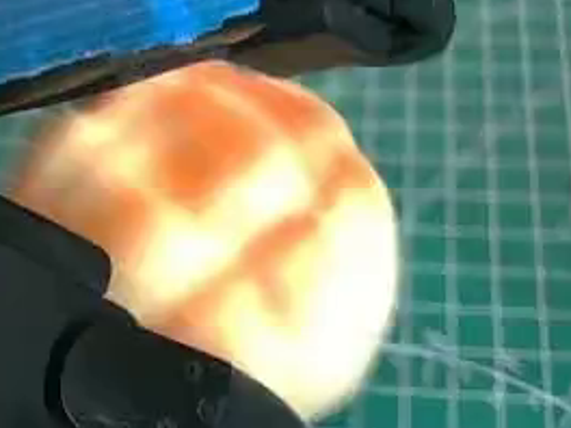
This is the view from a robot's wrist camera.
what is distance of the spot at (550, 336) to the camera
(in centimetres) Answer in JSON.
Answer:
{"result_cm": 18.1}
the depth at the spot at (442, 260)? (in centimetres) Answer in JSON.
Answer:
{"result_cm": 19.2}
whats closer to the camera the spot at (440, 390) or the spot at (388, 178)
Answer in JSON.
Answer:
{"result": "spot at (440, 390)"}
